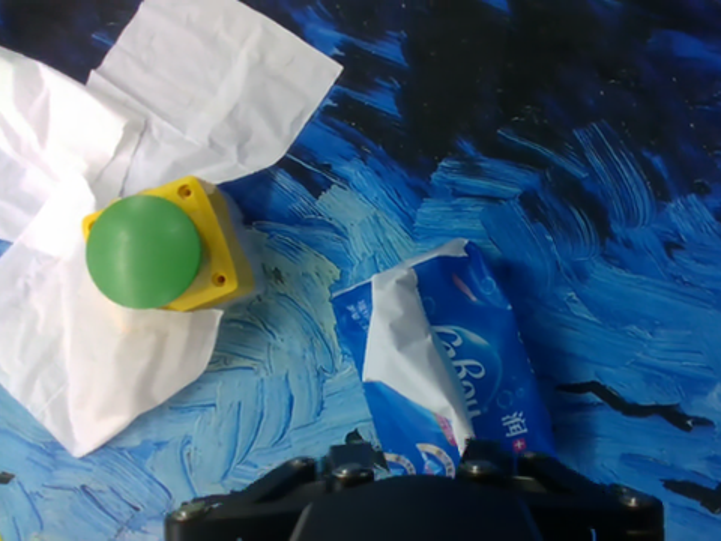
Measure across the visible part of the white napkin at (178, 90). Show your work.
True span ≈ 13.2 cm
Opposite edges: (115, 46), (277, 160)
Span in the image = √((277 - 115)² + (160 - 46)²) = 198 px
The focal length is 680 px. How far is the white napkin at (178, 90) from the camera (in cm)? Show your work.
Distance = focal length · true span / span in the image = 680 · 13.2 / 198 = 45.3 cm
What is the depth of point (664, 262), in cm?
42.4
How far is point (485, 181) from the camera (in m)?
0.43
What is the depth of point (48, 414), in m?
0.43
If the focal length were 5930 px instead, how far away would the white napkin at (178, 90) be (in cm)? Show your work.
Distance = focal length · true span / span in the image = 5930 · 13.2 / 198 = 395.3 cm
